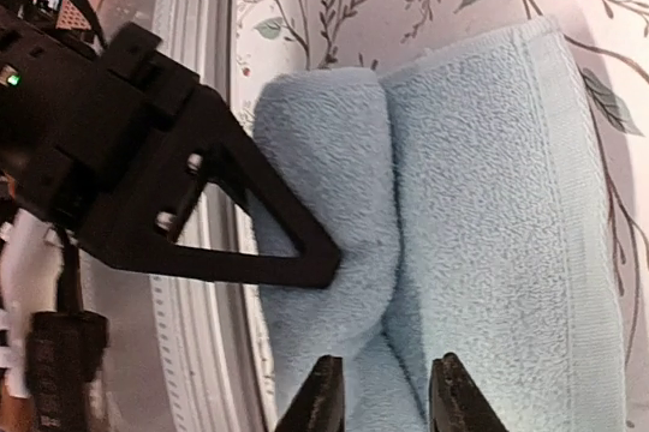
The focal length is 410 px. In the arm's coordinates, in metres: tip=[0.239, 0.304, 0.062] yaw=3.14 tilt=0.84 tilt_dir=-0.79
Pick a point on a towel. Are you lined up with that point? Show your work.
Towel: pixel (506, 287)
Going straight down, the gripper lands at: (472, 324)
Error right in the picture ≈ 0.013 m
Error up in the picture ≈ 0.014 m
Picture right, in the arm's axes = (cos(yaw), sin(yaw)) = (cos(3.14), sin(3.14)) = (-1.000, 0.002)
Picture up, in the arm's axes = (-sin(yaw), cos(yaw)) = (-0.002, -1.000)
Move = error right × picture right + error up × picture up = 0.013 × (-1.000, 0.002) + 0.014 × (-0.002, -1.000) = (-0.013, -0.014) m
Target = tip + move = (0.239, 0.304) + (-0.013, -0.014) = (0.226, 0.290) m
Distance to move = √((-0.013)² + (-0.014)²) = 0.019 m
Lined up (within 0.02 m)? 0.019 < 0.02, so yes
